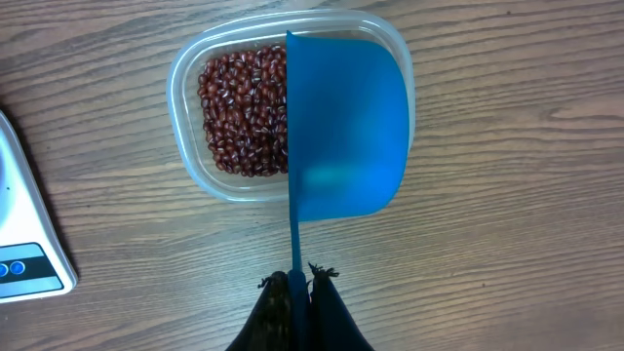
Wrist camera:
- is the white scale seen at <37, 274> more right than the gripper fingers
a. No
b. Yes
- a
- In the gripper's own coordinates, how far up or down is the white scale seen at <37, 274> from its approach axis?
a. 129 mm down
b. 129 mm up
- a
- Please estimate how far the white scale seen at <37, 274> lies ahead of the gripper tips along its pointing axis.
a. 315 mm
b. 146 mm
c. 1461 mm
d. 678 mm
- b
